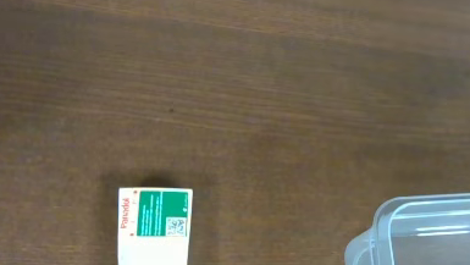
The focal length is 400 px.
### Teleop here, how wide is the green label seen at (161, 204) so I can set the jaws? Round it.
3 centimeters.

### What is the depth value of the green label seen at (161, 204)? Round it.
28 centimeters.

